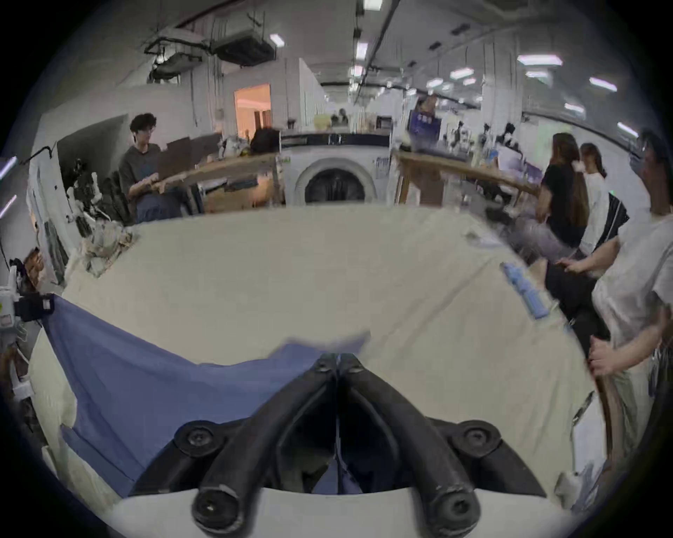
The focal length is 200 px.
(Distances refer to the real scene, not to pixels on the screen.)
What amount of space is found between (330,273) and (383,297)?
126mm

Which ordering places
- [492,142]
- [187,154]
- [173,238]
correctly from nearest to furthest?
[173,238] → [187,154] → [492,142]

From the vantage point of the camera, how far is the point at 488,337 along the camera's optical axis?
0.29 meters

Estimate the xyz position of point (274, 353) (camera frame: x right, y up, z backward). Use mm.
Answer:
(-96, -131, -284)

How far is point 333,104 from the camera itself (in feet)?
17.32

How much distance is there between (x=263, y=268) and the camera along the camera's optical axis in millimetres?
445

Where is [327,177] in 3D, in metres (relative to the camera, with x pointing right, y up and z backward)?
(-0.051, 0.511, -1.032)

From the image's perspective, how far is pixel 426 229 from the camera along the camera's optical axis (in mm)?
594

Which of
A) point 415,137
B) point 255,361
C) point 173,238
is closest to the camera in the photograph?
point 255,361

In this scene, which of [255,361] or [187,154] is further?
[187,154]

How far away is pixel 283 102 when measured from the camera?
4072 millimetres

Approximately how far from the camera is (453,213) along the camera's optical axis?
0.72 meters

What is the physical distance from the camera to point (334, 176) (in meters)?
1.03

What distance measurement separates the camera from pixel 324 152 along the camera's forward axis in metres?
0.91

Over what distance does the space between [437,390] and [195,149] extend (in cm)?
174.7

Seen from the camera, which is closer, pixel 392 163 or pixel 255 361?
pixel 255 361

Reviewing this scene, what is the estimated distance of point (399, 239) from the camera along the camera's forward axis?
543 millimetres

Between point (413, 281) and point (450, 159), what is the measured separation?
0.94 metres

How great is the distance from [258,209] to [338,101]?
7.08 meters

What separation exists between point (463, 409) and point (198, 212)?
189.7cm

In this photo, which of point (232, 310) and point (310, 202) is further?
point (310, 202)

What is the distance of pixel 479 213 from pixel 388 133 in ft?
7.12

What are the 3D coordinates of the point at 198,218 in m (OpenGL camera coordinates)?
(-0.610, 0.225, -0.727)
